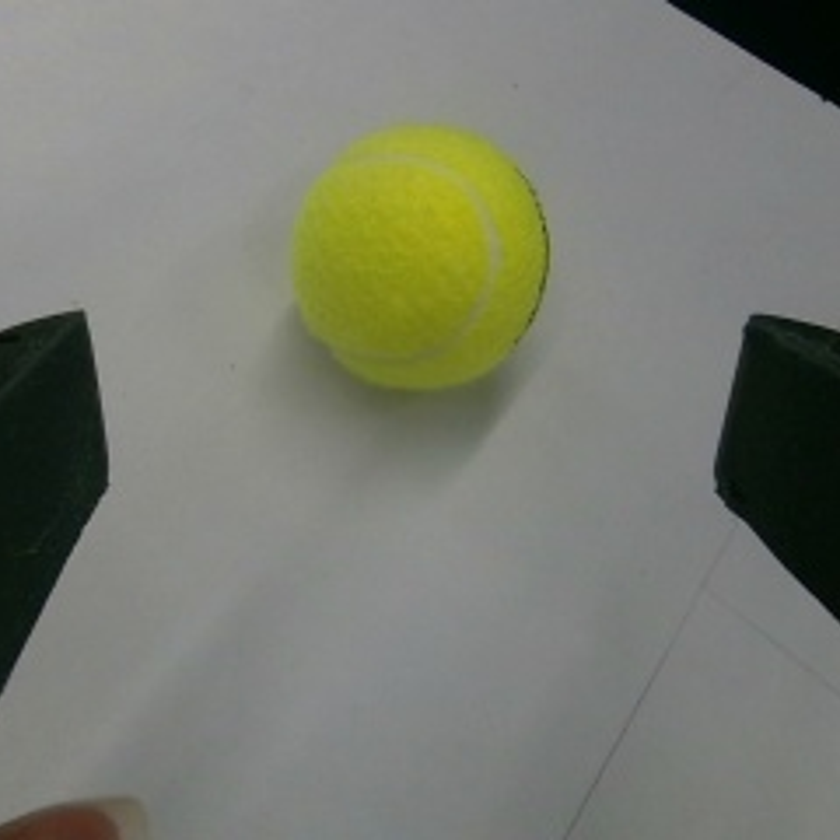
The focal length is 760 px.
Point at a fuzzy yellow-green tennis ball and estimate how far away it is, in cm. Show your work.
Location: (418, 236)
Endpoints: (421, 127), (421, 386)
Span in the image = 386 - 127 = 259 px
Actual span: about 6.1 cm
Distance from the camera = focal length * actual span / span in the image = 760 * 6.1 / 259 = 17.9 cm
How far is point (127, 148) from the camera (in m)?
0.242
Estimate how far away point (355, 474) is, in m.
0.201
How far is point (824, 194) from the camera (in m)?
0.301
